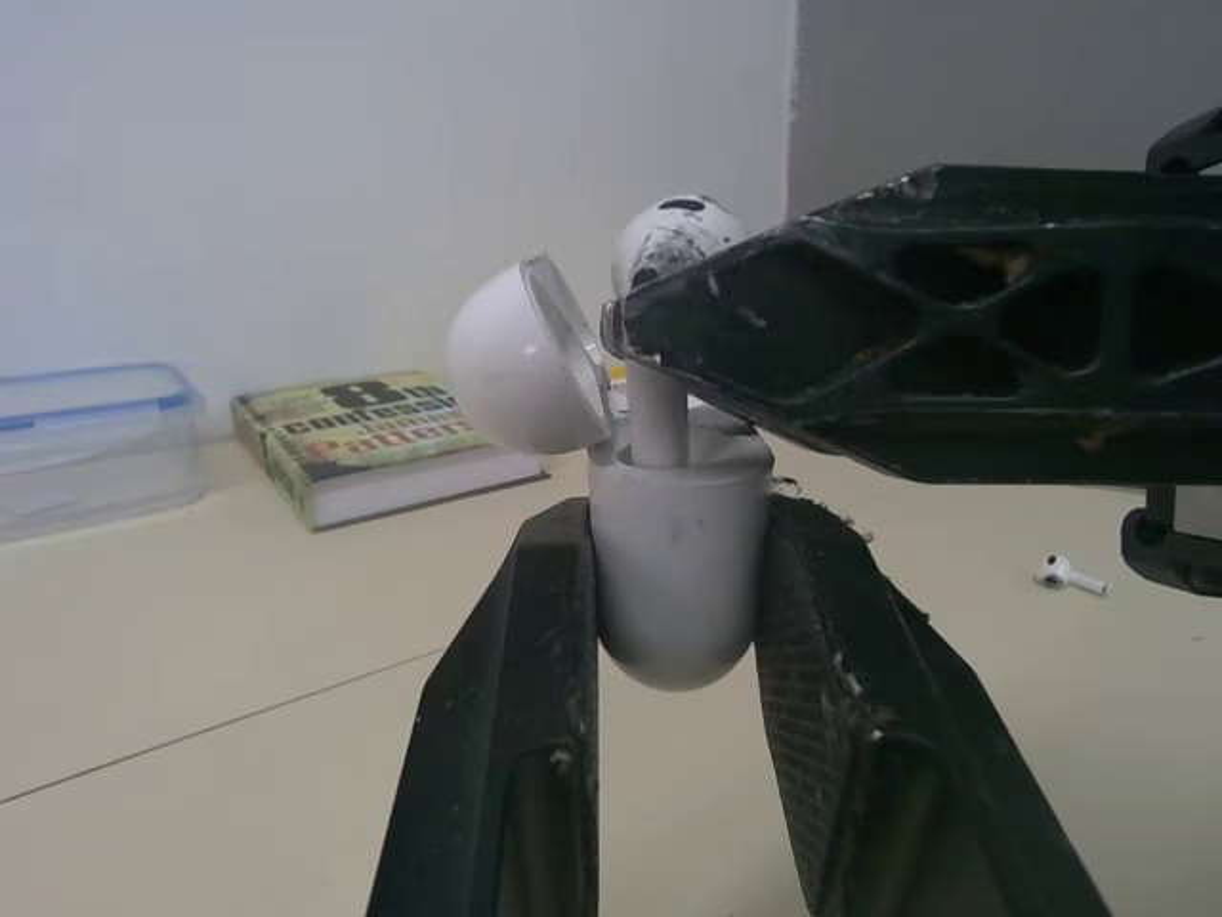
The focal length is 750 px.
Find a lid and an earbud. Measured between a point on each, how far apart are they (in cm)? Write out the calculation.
Lid: at (155, 386), depth: about 48.5 cm
Earbud: at (1054, 574), depth: about 36.5 cm
Gap across the image: about 52.7 cm
Depth gap = 48.5 - 36.5 = 12.0 cm
Straight-line distance = sqrt(gap across the image^2 + depth gap^2) = sqrt(52.7^2 + 12.0^2) = 54.0 cm
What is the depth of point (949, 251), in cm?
6.1
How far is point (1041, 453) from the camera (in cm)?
6.5
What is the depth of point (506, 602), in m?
0.071
